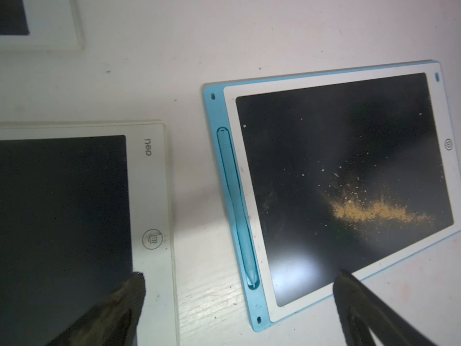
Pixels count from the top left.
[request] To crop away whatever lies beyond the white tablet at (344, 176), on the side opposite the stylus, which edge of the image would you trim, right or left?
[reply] right
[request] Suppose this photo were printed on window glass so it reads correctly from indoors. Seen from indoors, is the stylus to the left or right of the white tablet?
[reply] left
